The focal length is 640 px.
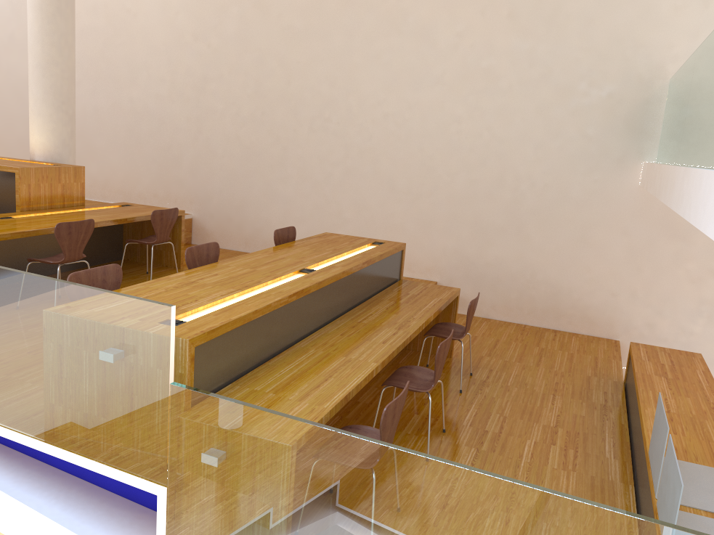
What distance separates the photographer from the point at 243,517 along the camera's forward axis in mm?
2512

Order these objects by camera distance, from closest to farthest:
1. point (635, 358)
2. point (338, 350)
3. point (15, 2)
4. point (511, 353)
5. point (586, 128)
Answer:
point (338, 350)
point (635, 358)
point (511, 353)
point (586, 128)
point (15, 2)

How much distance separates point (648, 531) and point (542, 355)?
399 cm

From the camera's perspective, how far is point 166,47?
25.4 ft

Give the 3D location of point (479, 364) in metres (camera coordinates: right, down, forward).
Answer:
(1.03, 0.81, 5.39)

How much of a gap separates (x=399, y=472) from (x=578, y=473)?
6.35 ft

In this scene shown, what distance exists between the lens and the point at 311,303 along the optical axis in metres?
3.85

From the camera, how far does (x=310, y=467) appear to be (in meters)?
2.34

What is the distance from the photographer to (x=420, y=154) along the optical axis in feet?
22.5

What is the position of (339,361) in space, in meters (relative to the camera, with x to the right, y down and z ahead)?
(-0.09, 0.50, 3.44)

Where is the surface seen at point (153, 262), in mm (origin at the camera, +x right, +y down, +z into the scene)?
(-2113, -53, 6710)

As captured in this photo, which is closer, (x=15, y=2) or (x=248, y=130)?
(x=248, y=130)

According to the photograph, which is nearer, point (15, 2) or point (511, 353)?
point (511, 353)

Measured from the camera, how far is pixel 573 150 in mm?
6306

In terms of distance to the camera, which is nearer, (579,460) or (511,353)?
(579,460)

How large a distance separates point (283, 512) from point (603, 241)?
4.91m

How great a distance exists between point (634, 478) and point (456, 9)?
15.6 feet

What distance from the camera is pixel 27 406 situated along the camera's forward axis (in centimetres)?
296

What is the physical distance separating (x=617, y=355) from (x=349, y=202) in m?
3.20

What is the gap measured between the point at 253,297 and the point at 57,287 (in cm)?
97

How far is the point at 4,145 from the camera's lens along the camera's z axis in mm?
8870

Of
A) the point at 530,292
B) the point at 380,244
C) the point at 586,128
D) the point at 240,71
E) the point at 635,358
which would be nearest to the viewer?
the point at 635,358

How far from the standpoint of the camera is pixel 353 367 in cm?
337
